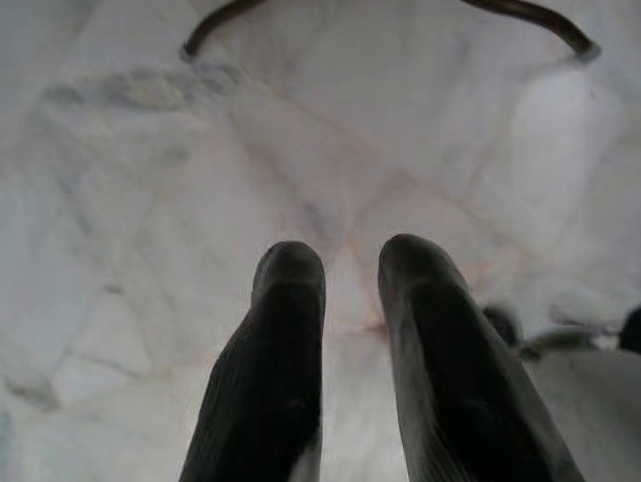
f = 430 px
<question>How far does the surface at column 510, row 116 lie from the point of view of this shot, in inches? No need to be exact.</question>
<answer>About 24 inches</answer>
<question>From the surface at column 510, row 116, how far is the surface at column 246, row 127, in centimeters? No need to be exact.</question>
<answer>About 40 centimeters</answer>
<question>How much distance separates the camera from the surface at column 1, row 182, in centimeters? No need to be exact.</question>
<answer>About 83 centimeters</answer>
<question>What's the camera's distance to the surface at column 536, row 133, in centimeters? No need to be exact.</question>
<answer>About 61 centimeters</answer>
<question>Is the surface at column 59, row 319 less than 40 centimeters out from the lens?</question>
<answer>No</answer>
